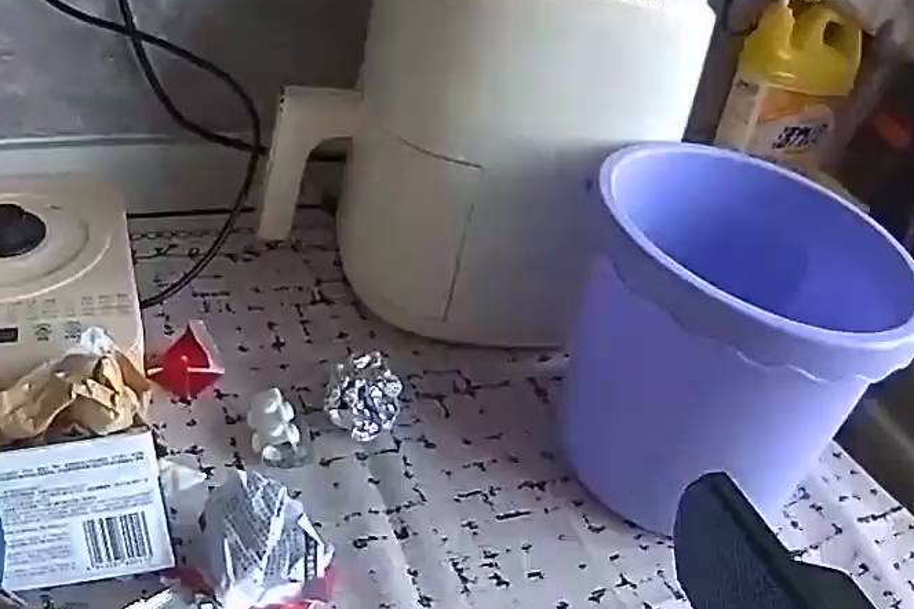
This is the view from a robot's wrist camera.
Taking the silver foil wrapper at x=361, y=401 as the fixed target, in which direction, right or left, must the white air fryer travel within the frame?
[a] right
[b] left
[b]
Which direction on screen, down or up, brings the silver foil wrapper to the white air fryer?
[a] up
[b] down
[a]
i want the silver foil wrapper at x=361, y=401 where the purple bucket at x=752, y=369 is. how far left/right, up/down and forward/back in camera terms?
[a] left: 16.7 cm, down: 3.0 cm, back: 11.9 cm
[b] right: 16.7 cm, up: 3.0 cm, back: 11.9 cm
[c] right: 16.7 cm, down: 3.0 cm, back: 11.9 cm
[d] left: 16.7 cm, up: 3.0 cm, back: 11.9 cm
[b]
